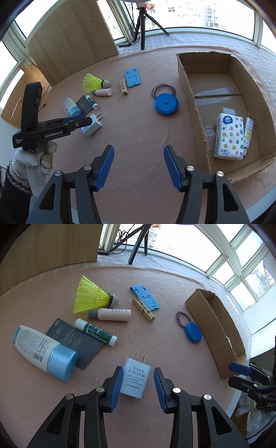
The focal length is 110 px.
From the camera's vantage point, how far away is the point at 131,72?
0.966 feet

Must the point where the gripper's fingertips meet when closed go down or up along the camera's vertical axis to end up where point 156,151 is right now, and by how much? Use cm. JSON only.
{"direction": "down", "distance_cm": 2.1}

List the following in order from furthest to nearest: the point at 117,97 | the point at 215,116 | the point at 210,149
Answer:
the point at 117,97
the point at 215,116
the point at 210,149

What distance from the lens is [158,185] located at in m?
0.16

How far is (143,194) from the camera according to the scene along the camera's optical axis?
0.16 meters

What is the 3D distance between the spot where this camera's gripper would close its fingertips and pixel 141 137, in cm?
7.9

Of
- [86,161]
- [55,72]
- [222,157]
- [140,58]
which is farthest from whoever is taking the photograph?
[55,72]

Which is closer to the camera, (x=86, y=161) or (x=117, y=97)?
(x=86, y=161)

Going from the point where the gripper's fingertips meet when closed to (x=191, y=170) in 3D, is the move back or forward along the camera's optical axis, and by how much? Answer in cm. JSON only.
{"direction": "back", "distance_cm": 6.0}

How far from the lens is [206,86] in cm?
20.5

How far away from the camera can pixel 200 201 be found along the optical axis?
4.0cm

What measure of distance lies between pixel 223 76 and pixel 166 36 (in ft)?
1.17

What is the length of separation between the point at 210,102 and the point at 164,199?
0.690 ft

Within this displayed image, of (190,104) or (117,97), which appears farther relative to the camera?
(117,97)

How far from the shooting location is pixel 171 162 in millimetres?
88

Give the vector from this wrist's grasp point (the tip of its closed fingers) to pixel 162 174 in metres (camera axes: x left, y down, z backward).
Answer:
(-0.040, 0.059, -0.036)

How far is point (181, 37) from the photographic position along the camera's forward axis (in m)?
0.35

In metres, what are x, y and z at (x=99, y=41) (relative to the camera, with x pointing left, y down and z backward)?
(0.166, -0.341, -0.347)

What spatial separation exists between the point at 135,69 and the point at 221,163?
32.5cm

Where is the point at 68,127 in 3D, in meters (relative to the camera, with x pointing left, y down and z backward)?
(0.117, 0.013, -0.151)

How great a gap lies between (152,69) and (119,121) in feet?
0.58

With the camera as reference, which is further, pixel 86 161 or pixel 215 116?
pixel 86 161

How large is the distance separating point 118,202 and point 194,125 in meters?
0.20

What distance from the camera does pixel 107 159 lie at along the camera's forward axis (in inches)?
3.70

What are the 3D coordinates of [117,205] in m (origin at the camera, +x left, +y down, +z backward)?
(0.041, 0.168, -0.156)

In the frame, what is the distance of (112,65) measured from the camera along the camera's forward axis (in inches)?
14.45

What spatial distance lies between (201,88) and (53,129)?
300 mm
